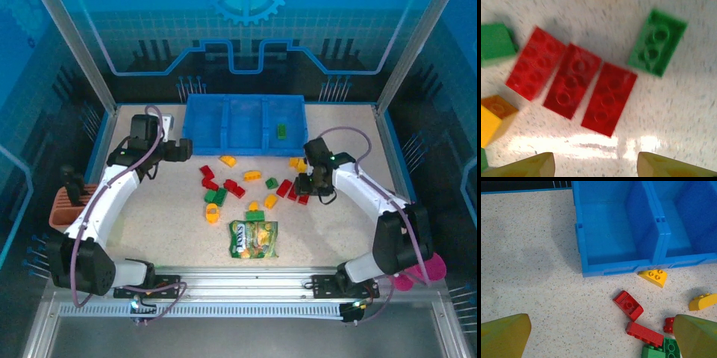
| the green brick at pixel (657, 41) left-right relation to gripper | Right. |
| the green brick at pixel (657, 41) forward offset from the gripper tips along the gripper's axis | 7.7cm. |
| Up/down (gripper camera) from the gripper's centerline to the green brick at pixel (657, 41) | Up. |
